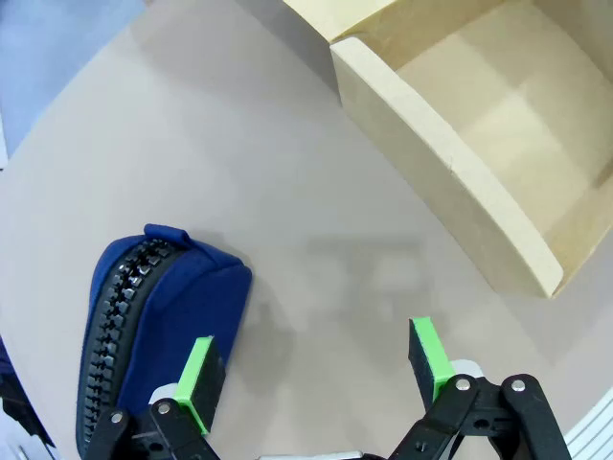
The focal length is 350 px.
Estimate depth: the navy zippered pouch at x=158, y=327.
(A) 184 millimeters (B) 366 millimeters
A
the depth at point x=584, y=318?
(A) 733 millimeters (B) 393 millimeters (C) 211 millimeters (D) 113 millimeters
C
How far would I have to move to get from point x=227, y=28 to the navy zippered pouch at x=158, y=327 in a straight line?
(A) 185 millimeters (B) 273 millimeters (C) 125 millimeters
B
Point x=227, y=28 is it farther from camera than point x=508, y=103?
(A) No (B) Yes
B
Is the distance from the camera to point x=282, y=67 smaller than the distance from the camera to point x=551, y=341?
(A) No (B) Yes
A
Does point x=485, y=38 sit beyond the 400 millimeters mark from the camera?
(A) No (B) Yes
A
